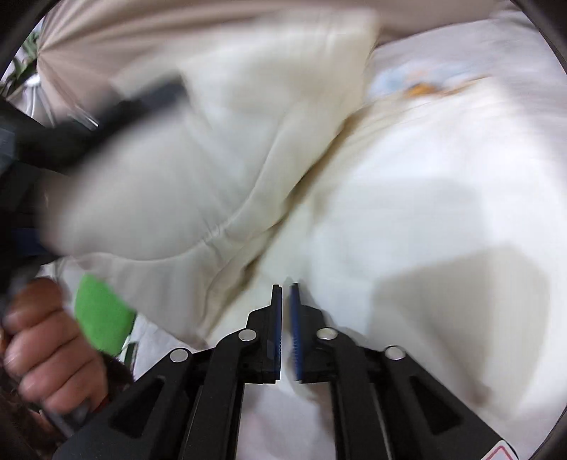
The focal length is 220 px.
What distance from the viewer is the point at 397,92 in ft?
0.784

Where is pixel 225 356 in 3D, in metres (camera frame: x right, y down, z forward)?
(-0.021, 0.042, 0.068)

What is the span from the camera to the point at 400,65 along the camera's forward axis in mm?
243

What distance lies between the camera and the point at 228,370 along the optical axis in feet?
0.201

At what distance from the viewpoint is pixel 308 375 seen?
67mm

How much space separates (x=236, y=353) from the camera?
7.0 cm

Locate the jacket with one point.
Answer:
[407, 197]

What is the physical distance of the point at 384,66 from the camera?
27.0 centimetres

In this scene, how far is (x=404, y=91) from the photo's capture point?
23.0 cm

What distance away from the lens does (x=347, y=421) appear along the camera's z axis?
0.135ft

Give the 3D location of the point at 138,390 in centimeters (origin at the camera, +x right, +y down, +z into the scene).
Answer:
(-4.8, 5.0, 4.7)
